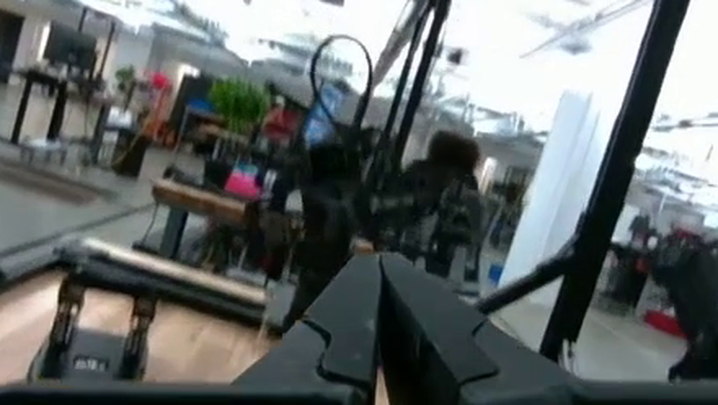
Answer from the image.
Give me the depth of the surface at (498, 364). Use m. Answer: The camera is 0.064 m from the surface at (498, 364).
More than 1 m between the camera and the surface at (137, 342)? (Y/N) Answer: N.
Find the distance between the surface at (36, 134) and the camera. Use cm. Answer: Looks like 526.5 cm.
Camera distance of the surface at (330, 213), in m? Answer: The depth is 0.588 m.
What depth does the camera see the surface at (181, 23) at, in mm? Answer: The surface at (181, 23) sits about 5294 mm away.
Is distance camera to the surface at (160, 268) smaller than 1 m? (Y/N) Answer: Y.
